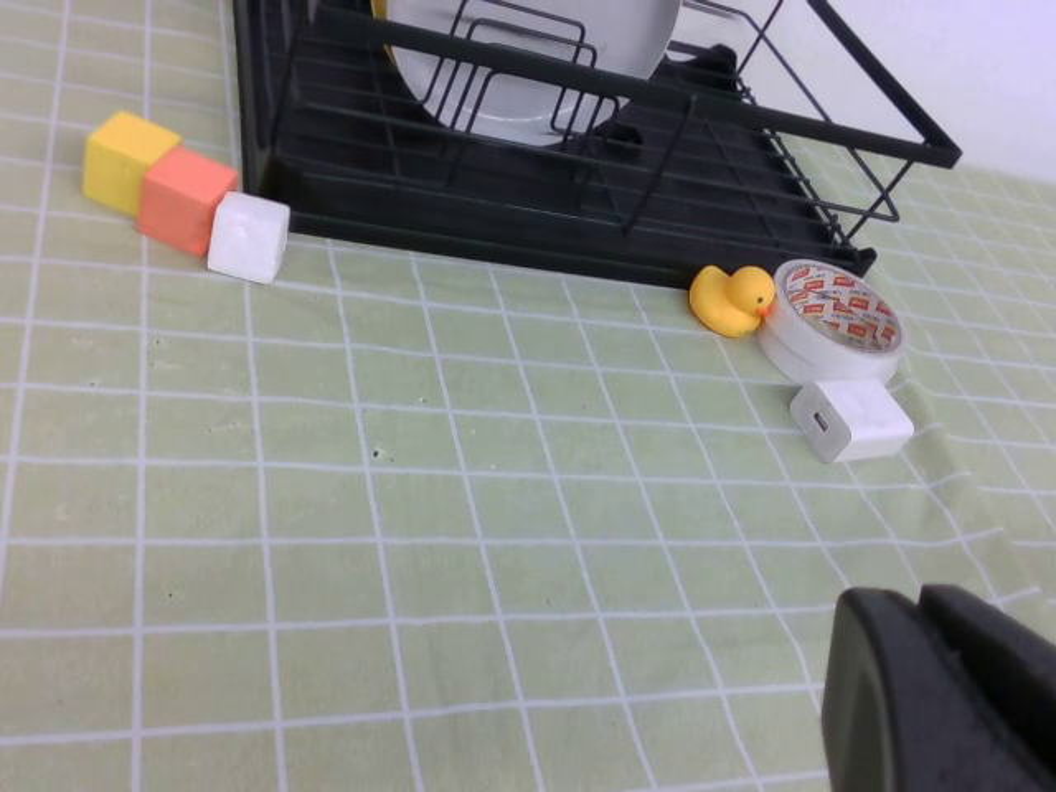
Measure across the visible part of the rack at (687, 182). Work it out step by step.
Real span ~ 44.4 cm
Edges: (243, 143), (952, 143)
Span in pixels = 952 - 243 = 709 px
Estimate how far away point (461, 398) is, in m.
0.51
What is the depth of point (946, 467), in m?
0.60
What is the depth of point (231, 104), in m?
0.62
